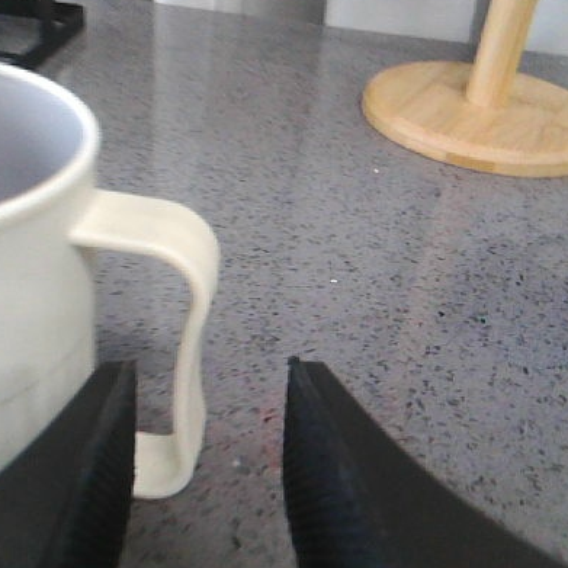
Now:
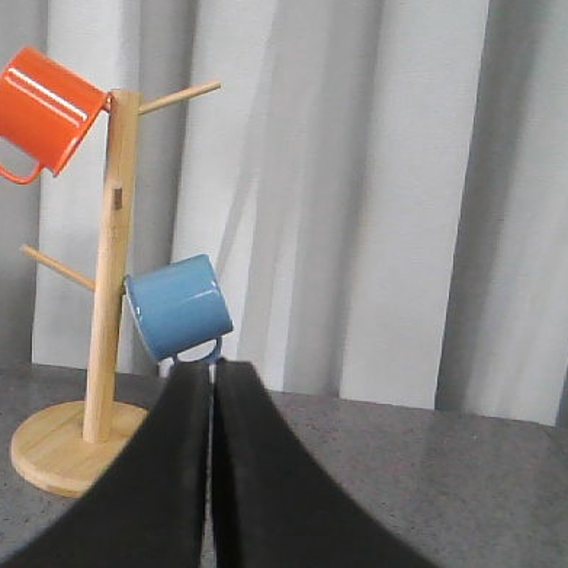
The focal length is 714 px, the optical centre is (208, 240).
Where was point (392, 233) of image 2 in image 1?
out of view
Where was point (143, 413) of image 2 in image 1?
[531, 79]
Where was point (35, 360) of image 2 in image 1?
[332, 23]
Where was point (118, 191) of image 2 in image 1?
out of view
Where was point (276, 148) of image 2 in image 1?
out of view
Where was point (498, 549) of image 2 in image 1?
out of view
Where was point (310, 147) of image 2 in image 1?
out of view
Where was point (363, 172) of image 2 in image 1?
out of view
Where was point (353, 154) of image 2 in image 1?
out of view
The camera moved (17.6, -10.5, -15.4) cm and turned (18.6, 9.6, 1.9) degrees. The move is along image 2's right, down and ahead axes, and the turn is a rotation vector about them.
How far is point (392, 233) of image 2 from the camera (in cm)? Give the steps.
Same point in image 1: out of view, so can't triangulate
Depth ≈ 67.7 cm
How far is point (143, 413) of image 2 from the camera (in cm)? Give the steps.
Same point in image 1: (531, 79)
Lens distortion: small
With the camera's turn undone = (531, 79) rotated by (-18.6, -9.6, -1.9) degrees = (389, 309)
Disparity in x = 389 − 143 = 246 px
Pixels from centre = 389 − 208 = 181 px
Depth = (focal length × move right − pixels from centre × move ahead) / disparity = (714 × 17.6 − 181 × (-15.4)) / 246 = (12566.4 − (-2787.4)) / 246 = 15353.8 / 246 = 62.4 cm
